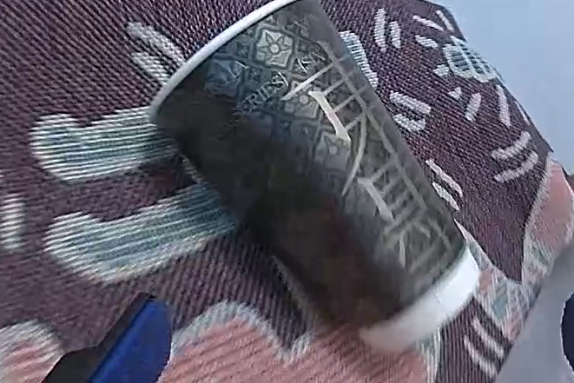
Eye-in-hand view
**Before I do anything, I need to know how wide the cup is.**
71 mm.

